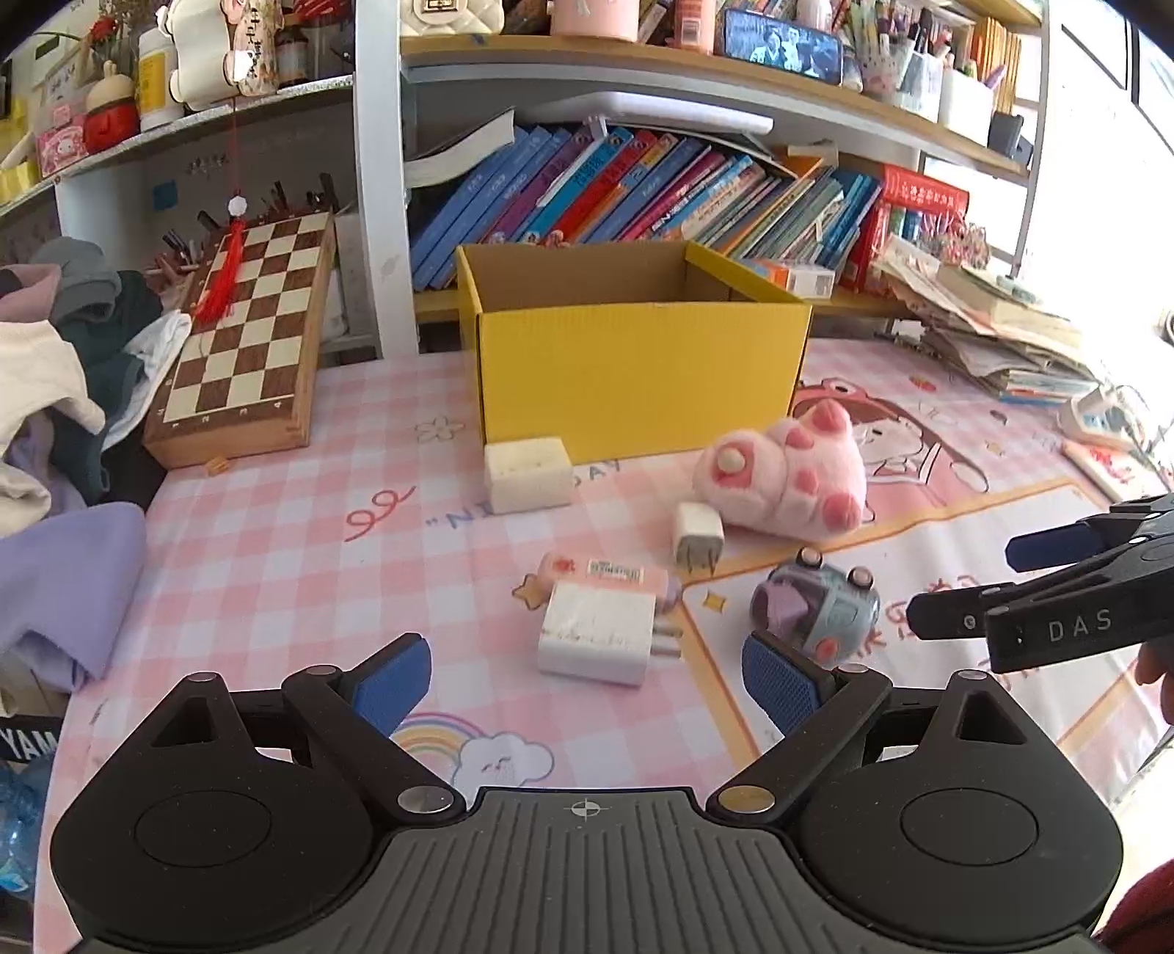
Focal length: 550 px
What's the straight distance from the flat pink packet near (606, 573) over to the pink plush paw near (789, 474) in meters? Round it.
~0.12 m
Not the pixel distance, the real one: how far is the cream block near (529, 474) from the larger white charger near (599, 643) in meters? Round it.
~0.13 m
Do you think the tabletop near (294, 529) or the bookshelf near (661, 199) is closer to the camera?
The tabletop
Give me the width of the pink plush paw near (789, 474), please. Use meters. Round it.
~0.07 m
Which has the larger depth value, the small white plug near (698, 540) or the yellow box near (639, 382)?
The yellow box
How far is the bookshelf near (661, 199) to the small white plug near (698, 540) in meters? Round it.
~0.46 m
Who's closer to the camera, the larger white charger near (599, 643) or the pink plush paw near (789, 474)?
The larger white charger
